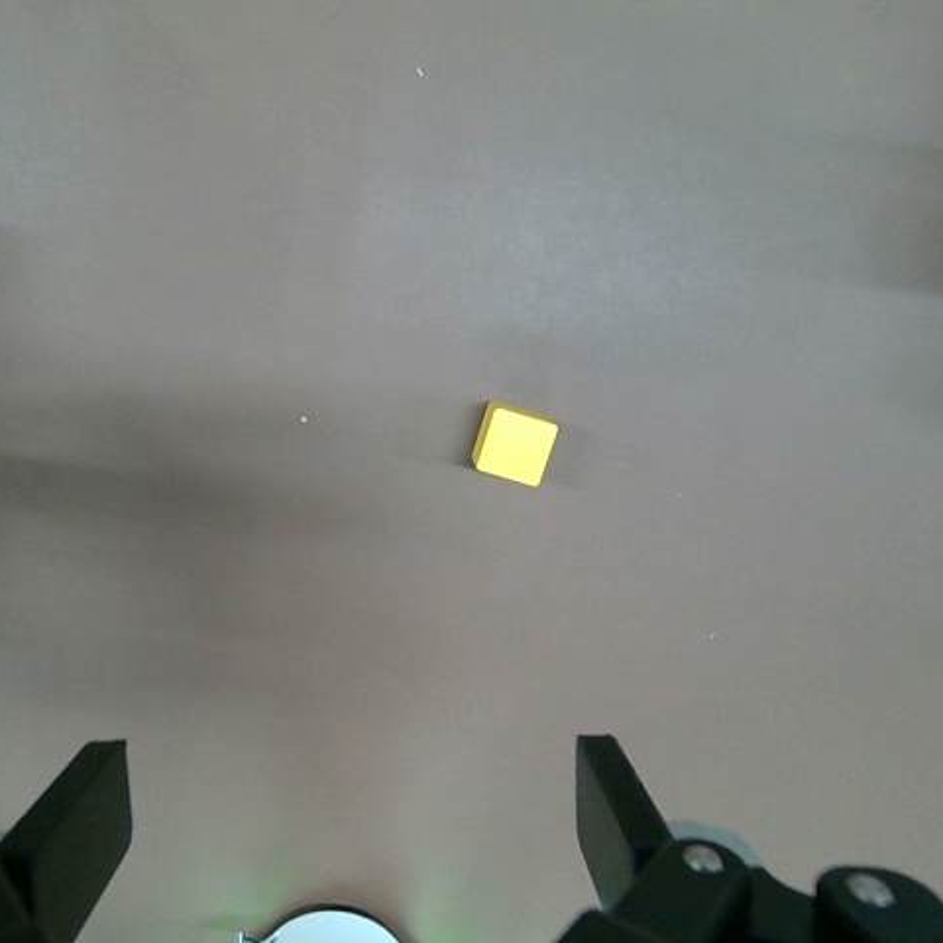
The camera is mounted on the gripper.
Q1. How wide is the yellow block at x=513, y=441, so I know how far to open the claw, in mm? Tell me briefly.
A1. Probably around 54mm.

